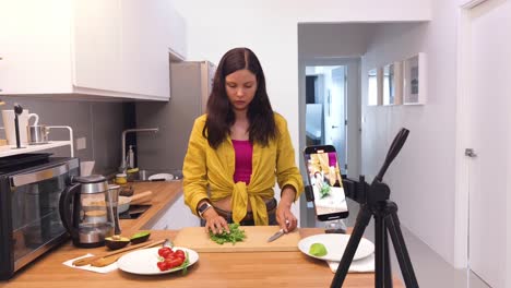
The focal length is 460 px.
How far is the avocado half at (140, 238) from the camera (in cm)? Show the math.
Edges: (129, 240), (150, 234)
Actual size ≈ 6.8 cm
Size in the image = sqrt((150 - 129)^2 + (240 - 234)^2) = 22 px
Distance = focal length * actual size / size in the image = 460 * 6.8 / 22 = 142.2 cm
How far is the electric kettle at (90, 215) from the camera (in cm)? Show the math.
Edges: (87, 175), (86, 247)
Actual size ≈ 22.8 cm
Size in the image = sqrt((87 - 86)^2 + (247 - 175)^2) = 72 px
Distance = focal length * actual size / size in the image = 460 * 22.8 / 72 = 145.7 cm
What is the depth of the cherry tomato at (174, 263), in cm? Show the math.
Edges: (166, 263), (184, 260)
Actual size ≈ 4.6 cm
Size in the image = sqrt((184 - 166)^2 + (263 - 260)^2) = 18 px
Distance = focal length * actual size / size in the image = 460 * 4.6 / 18 = 117.6 cm
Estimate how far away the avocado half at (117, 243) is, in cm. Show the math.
Edges: (105, 244), (129, 239)
Actual size ≈ 7.6 cm
Size in the image = sqrt((129 - 105)^2 + (244 - 239)^2) = 25 px
Distance = focal length * actual size / size in the image = 460 * 7.6 / 25 = 139.8 cm
